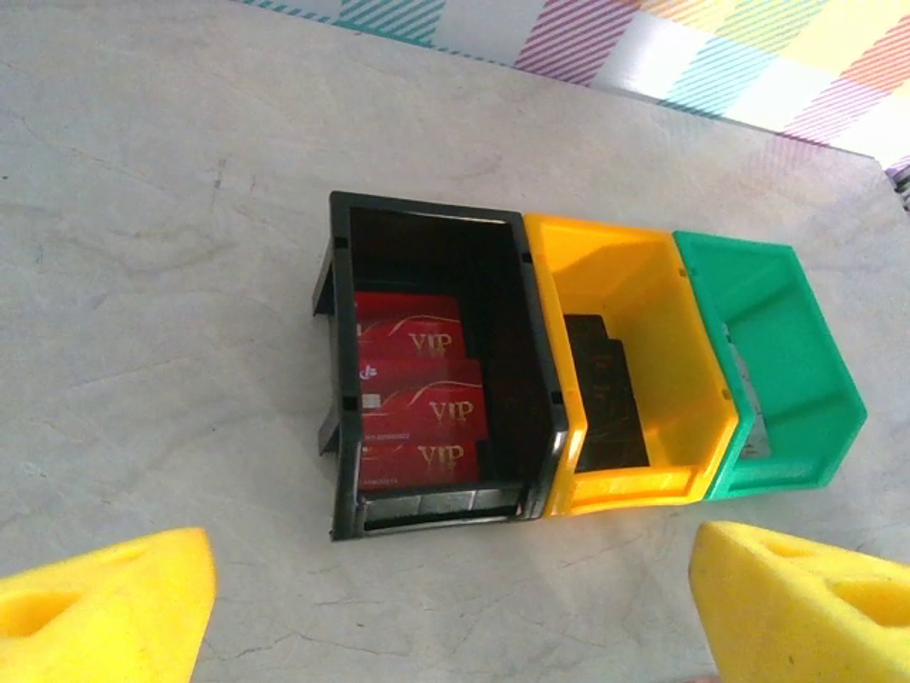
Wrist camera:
**Give me the longest visible dimension of the black plastic bin at pixel (390,245). Reply in plain English.**
The overall length of the black plastic bin at pixel (390,245) works out to 18.2cm.

**Can you tell me which is farther away, the black plastic bin at pixel (390,245) or the green plastic bin at pixel (798,401)? Reply in plain English.**
In this photo, of the black plastic bin at pixel (390,245) and the green plastic bin at pixel (798,401), the more distant one is the green plastic bin.

